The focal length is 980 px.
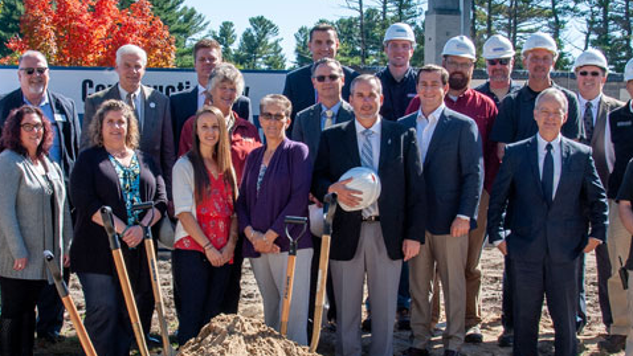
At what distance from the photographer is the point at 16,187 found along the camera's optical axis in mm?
6641

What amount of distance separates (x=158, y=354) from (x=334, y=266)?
1640 millimetres

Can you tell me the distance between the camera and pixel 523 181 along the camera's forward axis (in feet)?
23.0

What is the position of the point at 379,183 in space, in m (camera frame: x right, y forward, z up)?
(0.43, 6.86, -0.04)

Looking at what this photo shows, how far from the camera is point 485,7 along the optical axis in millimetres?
55784

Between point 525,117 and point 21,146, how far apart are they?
3.85m

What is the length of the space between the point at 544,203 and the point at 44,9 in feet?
114

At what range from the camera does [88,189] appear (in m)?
6.60

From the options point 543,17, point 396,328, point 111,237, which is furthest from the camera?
point 543,17

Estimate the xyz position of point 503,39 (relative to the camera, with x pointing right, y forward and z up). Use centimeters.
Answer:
(159, 862, 118)

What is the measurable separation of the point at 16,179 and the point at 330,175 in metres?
2.21

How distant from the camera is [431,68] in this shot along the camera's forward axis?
7.25 metres

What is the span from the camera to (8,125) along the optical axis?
6.73m

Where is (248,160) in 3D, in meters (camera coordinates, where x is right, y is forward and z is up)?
(-0.47, 6.81, 0.12)

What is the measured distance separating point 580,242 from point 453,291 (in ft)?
3.29

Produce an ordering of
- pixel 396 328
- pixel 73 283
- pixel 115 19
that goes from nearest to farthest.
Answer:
pixel 396 328
pixel 73 283
pixel 115 19

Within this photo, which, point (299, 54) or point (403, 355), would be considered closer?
point (403, 355)

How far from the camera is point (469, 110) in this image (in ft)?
26.4

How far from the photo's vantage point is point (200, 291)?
22.4 feet

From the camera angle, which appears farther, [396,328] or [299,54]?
[299,54]

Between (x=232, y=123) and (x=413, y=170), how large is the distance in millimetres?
1365

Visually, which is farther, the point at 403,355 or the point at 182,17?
the point at 182,17

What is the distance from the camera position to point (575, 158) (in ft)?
22.8
